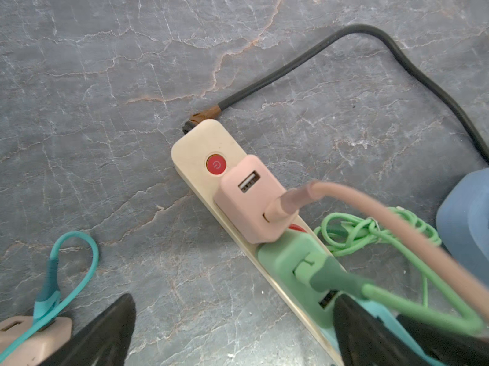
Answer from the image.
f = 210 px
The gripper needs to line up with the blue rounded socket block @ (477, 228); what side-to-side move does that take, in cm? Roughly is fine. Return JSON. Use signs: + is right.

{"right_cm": 21}

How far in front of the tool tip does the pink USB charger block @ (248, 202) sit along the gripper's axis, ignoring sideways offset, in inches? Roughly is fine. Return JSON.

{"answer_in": 1}

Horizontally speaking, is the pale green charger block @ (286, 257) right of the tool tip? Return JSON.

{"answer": true}

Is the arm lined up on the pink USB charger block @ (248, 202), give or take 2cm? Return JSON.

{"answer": false}

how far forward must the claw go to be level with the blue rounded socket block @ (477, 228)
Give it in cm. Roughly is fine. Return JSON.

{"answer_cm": 8}

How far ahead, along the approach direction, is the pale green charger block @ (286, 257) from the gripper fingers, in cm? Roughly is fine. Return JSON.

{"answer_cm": 1}

